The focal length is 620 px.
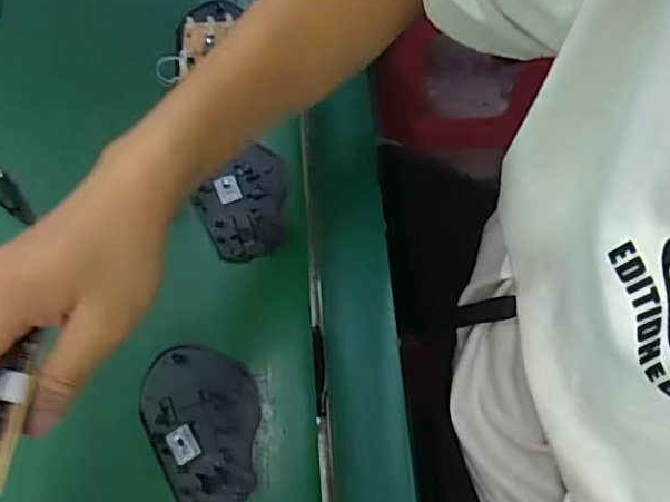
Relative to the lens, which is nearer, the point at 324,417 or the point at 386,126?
the point at 324,417

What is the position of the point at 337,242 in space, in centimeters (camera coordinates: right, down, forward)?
(0.2, -0.7, 47.3)

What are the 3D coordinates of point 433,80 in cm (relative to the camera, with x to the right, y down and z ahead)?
(23.2, -39.9, 147.0)

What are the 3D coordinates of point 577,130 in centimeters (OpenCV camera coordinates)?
(13.1, -6.5, 33.8)

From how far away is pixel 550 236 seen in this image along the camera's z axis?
42.1 centimetres

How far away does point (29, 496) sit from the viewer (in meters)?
0.377

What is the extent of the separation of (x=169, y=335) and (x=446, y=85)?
120.4cm

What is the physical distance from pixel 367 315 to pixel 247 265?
9.6 centimetres

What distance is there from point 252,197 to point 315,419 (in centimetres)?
17.5

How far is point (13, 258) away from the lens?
27.8 centimetres

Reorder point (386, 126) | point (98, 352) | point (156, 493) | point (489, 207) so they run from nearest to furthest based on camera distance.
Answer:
point (98, 352) → point (156, 493) → point (489, 207) → point (386, 126)

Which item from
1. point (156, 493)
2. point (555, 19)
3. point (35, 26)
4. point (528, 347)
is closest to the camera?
point (555, 19)

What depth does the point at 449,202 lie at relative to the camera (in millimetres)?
733

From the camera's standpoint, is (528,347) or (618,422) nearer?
(618,422)

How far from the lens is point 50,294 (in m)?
0.271

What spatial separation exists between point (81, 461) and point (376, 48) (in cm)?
32.0

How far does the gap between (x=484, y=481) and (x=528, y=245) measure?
0.217 metres

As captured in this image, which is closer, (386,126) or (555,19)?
(555,19)

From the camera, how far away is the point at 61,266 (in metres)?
0.274

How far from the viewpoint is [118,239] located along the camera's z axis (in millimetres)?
284

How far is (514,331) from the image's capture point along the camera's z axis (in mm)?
514

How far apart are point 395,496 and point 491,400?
0.188 meters

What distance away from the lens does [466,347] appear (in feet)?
1.846
